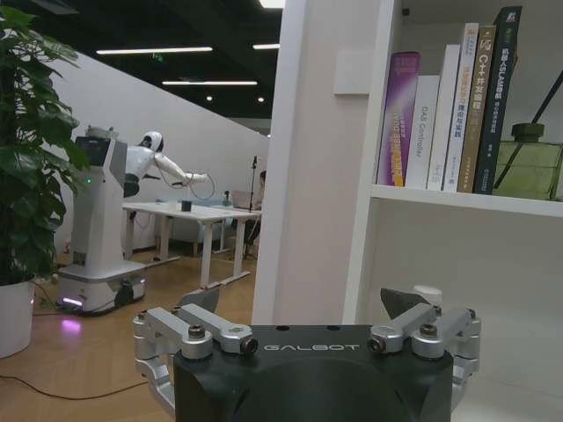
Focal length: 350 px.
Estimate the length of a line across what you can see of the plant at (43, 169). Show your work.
Actual size ~ 130.0 cm
Edges: (43, 36), (43, 274)
Size in the image = 274 - 36 = 238 px
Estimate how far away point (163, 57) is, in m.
6.926
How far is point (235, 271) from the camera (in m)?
3.827
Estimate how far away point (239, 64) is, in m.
6.491
